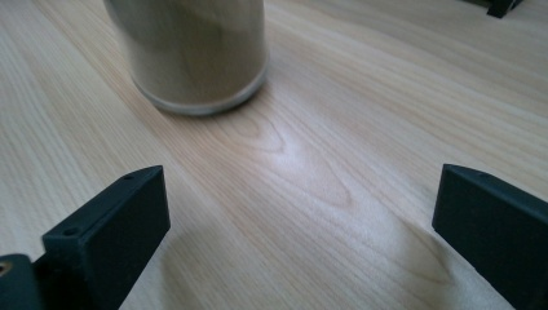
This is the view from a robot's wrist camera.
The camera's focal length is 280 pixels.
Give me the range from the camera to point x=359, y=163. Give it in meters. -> 0.118
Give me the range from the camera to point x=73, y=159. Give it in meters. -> 0.118
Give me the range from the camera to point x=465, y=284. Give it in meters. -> 0.085
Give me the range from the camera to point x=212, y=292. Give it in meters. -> 0.088
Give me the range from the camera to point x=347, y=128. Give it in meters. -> 0.129
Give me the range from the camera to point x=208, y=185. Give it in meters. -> 0.111
